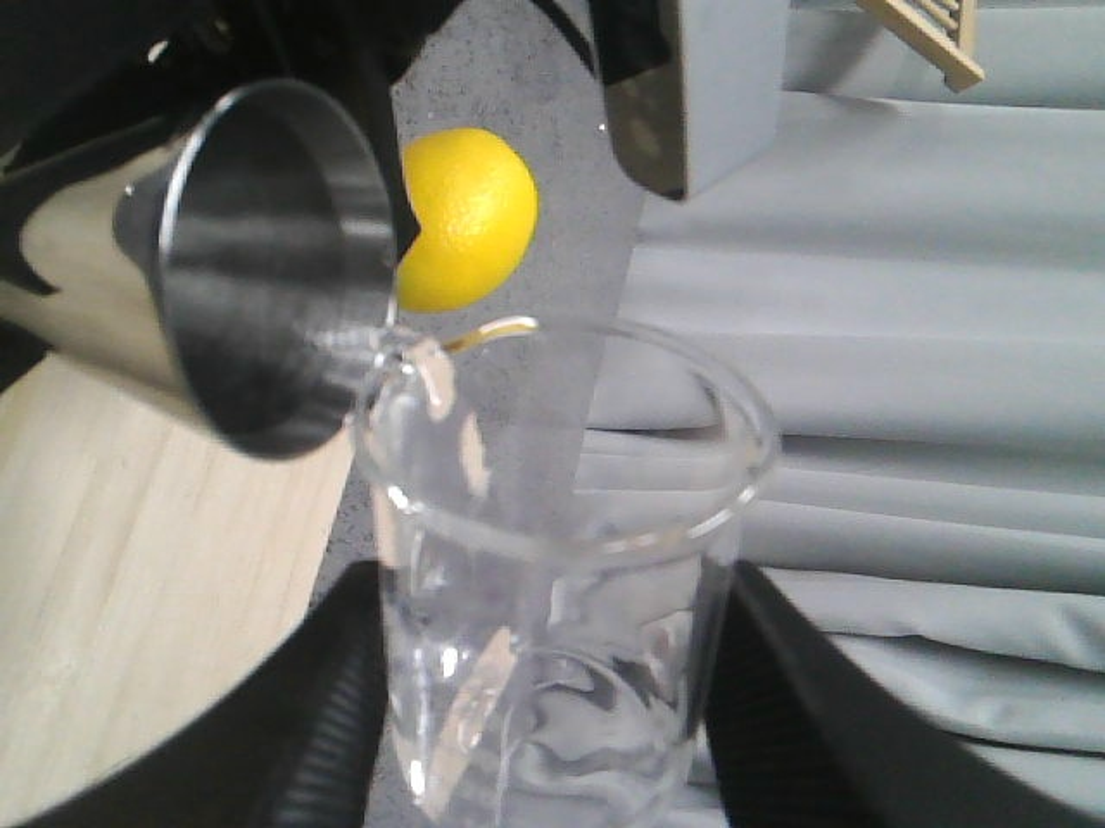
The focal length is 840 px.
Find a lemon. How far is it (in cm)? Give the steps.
Position in the image: (470, 185)
Opposite edges: (465, 304), (472, 129)
Size in the image = √((472 − 465)² + (304 − 129)²) = 175 px
Actual size ≈ 7.0 cm
Depth = focal length × actual size / size in the image = 840 × 7.0 / 175 = 33.6 cm
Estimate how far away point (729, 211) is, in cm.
77.6
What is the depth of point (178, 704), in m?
0.27
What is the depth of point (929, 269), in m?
0.73
